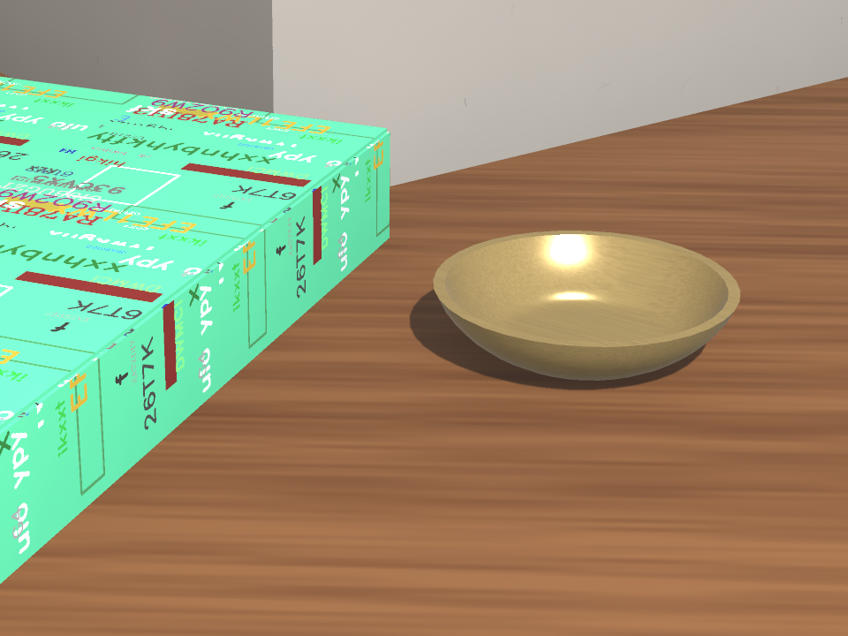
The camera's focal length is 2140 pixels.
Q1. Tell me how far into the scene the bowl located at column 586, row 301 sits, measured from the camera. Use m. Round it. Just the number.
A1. 0.57

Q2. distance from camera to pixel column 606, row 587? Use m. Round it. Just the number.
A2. 0.44

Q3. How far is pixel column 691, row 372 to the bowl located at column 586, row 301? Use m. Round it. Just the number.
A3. 0.04

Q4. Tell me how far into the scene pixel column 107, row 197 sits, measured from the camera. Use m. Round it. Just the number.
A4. 0.55

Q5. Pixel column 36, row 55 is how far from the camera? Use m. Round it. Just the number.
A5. 0.74

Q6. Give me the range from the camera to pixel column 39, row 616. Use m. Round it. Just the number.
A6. 0.43

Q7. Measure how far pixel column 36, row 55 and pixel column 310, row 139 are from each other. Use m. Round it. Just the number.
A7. 0.18

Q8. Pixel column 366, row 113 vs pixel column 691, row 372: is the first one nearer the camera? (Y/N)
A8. N

